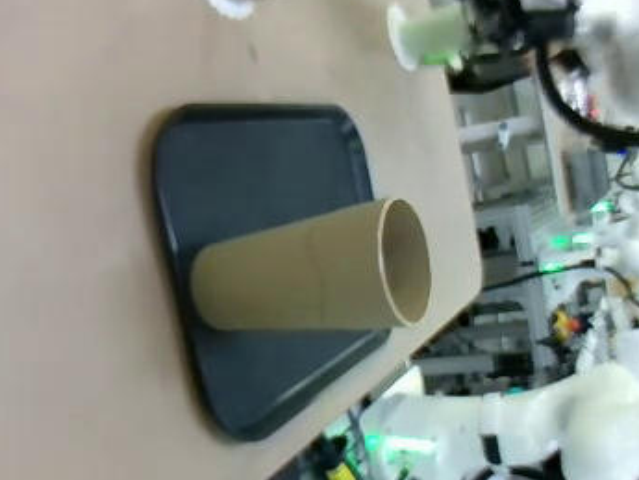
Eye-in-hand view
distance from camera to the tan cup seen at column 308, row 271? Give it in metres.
0.42
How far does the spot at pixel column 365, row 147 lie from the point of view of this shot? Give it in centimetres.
74
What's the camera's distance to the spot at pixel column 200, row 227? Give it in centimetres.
50
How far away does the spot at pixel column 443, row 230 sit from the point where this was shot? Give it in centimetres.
97
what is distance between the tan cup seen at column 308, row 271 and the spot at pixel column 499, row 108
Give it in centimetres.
350
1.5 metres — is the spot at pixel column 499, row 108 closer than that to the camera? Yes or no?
no
